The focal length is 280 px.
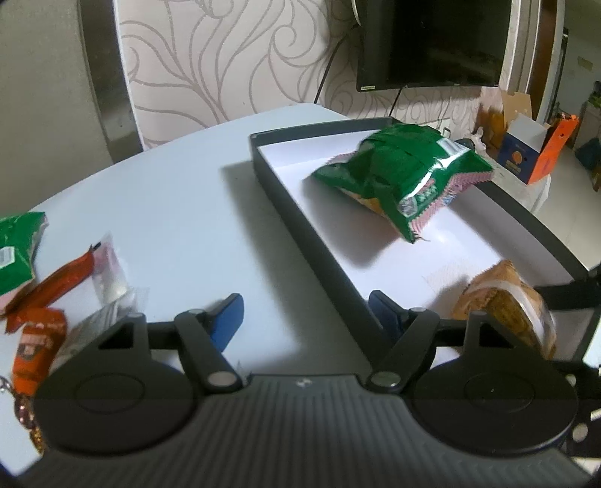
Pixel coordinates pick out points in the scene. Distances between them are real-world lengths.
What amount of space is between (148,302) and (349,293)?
0.427 feet

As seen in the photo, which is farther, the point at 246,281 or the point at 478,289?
the point at 246,281

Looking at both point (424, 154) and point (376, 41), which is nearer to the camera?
point (424, 154)

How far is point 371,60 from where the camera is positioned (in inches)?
19.54

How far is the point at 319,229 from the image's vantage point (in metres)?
0.208

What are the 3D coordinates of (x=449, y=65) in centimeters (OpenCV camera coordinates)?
(43.4, -50.1, 63.9)

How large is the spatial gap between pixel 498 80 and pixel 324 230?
1276mm

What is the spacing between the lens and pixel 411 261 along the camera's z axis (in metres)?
0.185

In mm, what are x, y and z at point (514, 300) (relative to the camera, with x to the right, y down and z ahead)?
(107, 34, 110)

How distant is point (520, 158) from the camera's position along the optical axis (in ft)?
3.071

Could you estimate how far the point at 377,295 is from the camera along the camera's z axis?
0.436ft

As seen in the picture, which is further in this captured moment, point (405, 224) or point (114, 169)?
point (114, 169)

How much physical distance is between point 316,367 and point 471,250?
0.150m

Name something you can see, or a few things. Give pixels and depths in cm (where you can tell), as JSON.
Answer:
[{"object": "orange-red stick packet", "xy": [56, 281]}, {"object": "green snack bag", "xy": [401, 169], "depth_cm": 17.4}, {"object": "pale table", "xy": [168, 209], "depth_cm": 23.3}, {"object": "orange packet", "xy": [35, 344]}, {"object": "dark-rimmed tray", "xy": [269, 180]}, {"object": "dark screen", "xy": [432, 41], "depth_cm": 54.6}]

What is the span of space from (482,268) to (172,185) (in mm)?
292

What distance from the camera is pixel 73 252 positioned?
0.626 feet

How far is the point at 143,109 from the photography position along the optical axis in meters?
0.389

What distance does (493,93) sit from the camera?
1.073m
